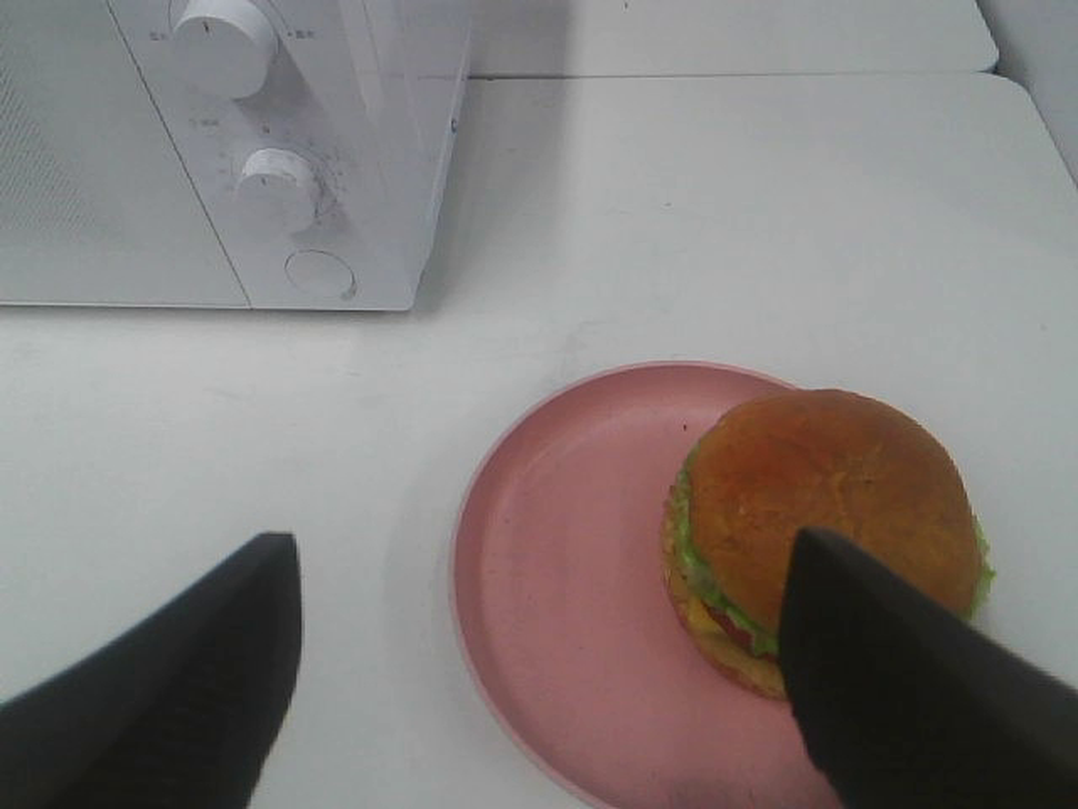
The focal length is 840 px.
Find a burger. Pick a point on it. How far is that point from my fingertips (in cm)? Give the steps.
Where the fingertips would meet: pixel (540, 590), depth: about 12.0 cm
Burger: pixel (826, 508), depth: about 28.6 cm
Forward = object depth - fingertip depth = 28.6 - 12.0 = 16.6 cm
Right of the fingertips: about 9.7 cm
Down from the fingertips: about 1.5 cm
Straight-line distance = sqrt(forward^2 + right^2 + down^2) = sqrt(16.6^2 + 9.7^2 + 1.5^2) = 19.3 cm
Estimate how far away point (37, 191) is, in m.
0.42
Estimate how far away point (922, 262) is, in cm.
49.8
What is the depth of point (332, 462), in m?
0.43
